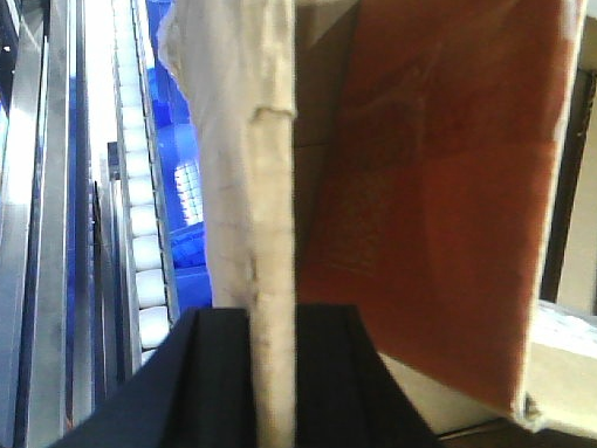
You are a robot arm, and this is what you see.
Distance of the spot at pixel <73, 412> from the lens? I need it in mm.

That's 410 millimeters.

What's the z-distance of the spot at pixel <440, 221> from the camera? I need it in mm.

The spot at pixel <440, 221> sits about 186 millimeters away.

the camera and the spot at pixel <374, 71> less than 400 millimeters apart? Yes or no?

Yes

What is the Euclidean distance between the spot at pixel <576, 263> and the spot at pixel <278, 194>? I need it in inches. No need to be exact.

Best guess: 12 inches.

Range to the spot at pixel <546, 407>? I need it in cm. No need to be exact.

I'd say 16 centimeters.

